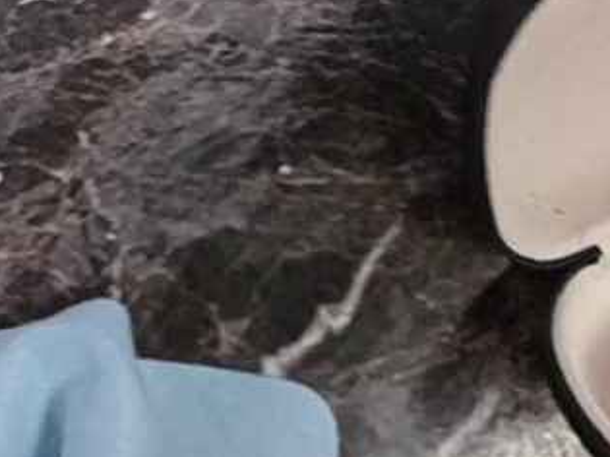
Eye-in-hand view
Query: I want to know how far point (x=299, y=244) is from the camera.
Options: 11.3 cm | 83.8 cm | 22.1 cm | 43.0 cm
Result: 11.3 cm
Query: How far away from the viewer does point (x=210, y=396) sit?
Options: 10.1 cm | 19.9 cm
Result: 10.1 cm
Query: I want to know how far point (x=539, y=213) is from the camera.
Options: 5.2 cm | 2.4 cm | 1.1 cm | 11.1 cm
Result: 11.1 cm
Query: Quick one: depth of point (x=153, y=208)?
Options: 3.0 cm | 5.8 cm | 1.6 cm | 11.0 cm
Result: 11.0 cm
